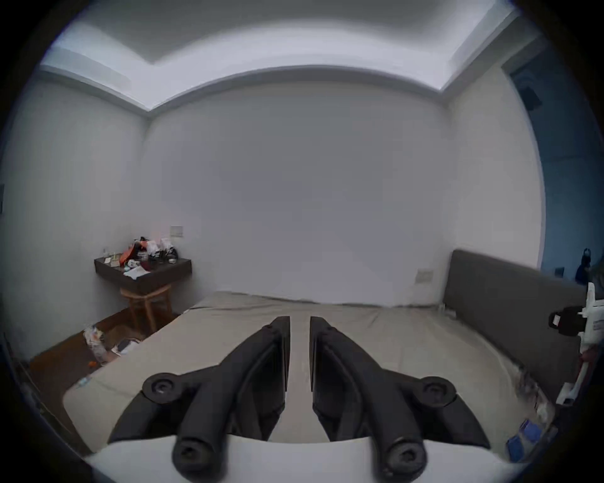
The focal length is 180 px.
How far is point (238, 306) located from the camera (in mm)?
1204

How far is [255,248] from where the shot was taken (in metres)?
1.329

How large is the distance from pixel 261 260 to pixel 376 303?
953 mm

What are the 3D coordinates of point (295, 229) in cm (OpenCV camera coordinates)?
(-5.1, -9.2, 128.7)

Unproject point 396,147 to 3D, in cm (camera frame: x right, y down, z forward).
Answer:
(74.1, -74.6, 115.6)

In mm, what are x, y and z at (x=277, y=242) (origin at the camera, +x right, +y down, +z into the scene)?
(-183, 4, 1307)

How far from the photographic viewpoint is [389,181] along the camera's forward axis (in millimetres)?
1188

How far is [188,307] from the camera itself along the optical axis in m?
1.446

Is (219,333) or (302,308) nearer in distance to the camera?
(219,333)

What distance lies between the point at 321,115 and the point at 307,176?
54.7 centimetres

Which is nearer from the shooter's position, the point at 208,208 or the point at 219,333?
the point at 219,333

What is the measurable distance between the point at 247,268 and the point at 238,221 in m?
0.366

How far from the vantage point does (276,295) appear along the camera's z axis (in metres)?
1.345

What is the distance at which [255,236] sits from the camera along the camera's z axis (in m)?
1.321

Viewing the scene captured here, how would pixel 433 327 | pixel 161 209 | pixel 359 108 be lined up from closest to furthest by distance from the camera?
pixel 433 327
pixel 359 108
pixel 161 209

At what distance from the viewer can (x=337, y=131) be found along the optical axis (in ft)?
3.913

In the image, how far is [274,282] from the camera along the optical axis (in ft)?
4.386

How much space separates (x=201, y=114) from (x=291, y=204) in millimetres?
1334

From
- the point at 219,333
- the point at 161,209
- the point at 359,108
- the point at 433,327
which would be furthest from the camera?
the point at 161,209

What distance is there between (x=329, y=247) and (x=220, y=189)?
96.8cm

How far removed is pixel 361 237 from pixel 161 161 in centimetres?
205.3

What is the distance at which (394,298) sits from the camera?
1254 millimetres

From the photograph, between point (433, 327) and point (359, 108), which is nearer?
point (433, 327)
